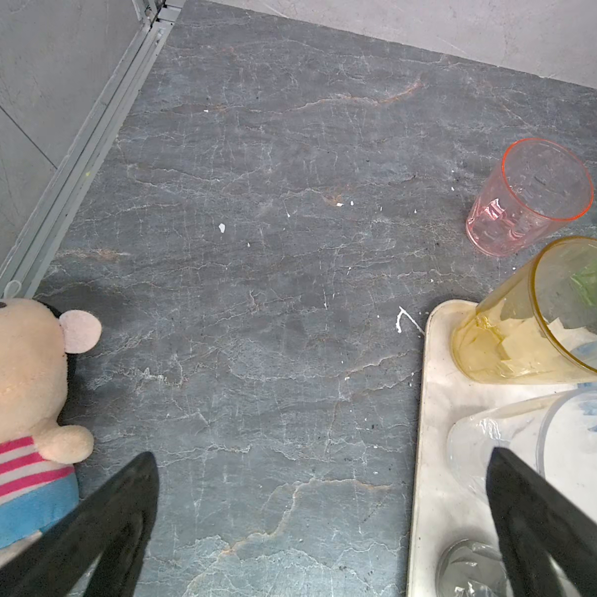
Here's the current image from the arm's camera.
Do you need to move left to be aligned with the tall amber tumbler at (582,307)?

no

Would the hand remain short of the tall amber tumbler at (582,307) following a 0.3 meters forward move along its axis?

no

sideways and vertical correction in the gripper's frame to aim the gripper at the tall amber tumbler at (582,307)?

right by 0.184 meters and down by 0.033 meters

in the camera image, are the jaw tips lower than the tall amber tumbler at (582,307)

yes

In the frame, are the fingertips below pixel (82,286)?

yes

